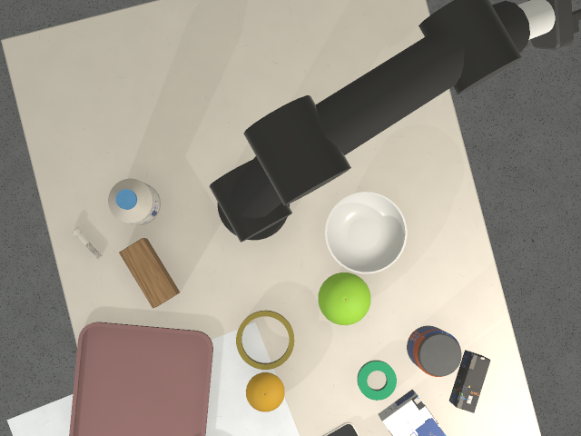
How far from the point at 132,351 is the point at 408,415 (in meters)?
0.448

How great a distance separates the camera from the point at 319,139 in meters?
1.135

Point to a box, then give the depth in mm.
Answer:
(469, 381), 1575 mm

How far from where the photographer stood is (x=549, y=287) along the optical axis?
7.749ft

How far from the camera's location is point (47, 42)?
5.474 ft

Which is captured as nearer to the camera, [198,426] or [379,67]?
[379,67]

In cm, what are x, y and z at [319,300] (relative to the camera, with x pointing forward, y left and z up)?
(160.5, -4.5, -12.8)

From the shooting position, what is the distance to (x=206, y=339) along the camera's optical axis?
1.637 meters

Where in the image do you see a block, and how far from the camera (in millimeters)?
(149,272), 1600 millimeters

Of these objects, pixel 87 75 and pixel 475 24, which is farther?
pixel 87 75

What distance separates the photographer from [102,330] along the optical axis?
164.8 centimetres

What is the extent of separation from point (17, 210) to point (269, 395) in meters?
1.020

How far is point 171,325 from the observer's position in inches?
65.03

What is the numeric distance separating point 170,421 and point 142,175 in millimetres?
395

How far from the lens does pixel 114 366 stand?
64.79 inches

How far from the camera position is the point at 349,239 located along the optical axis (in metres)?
1.653

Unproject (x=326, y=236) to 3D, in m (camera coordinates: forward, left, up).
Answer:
(1.613, -0.056, -0.029)

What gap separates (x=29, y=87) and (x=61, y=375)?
2.950 feet
